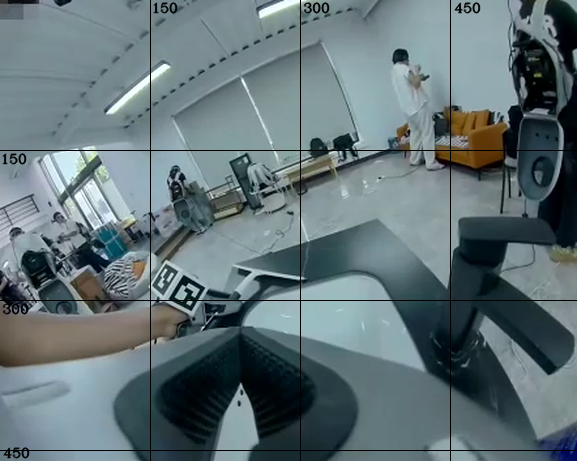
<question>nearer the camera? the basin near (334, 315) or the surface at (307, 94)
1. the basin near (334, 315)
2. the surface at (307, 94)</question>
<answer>1.</answer>
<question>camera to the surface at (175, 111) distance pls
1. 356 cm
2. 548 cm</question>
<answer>1.</answer>
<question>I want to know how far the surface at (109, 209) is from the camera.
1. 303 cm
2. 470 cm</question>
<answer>2.</answer>
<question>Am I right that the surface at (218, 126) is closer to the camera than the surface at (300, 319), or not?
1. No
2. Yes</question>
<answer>1.</answer>
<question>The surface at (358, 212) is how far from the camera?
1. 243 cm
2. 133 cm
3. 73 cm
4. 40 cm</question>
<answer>1.</answer>
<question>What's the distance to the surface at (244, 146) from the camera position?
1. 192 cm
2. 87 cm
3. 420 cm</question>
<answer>3.</answer>
